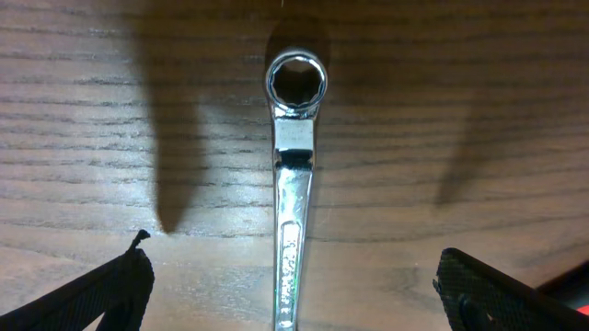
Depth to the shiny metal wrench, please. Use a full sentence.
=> The shiny metal wrench lies at roughly 3.0 in from the camera.
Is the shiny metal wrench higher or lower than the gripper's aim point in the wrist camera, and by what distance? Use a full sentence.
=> To line the gripper up with the shiny metal wrench in its own frame, it must move 2.4 in up.
